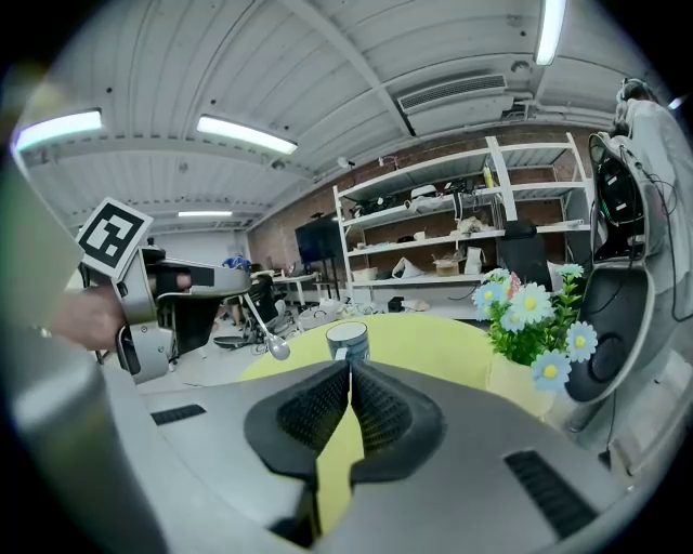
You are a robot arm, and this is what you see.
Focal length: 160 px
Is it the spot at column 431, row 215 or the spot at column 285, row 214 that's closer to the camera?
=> The spot at column 431, row 215.
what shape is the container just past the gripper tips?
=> It's cylindrical.
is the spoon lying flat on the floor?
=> No, the other gripper is holding it.
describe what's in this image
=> A fisheye view over a gripper's black jaws shows a yellow table with a can-like container and a pot of flowers, another gripper holding a spoon on the left, and shelves against a brick wall behind.
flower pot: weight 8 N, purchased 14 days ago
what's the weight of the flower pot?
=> 8 N
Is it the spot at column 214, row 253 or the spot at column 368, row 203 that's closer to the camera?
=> The spot at column 368, row 203.
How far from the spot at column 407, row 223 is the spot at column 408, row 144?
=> 4.5 ft.
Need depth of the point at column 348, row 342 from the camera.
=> 0.9 ft.
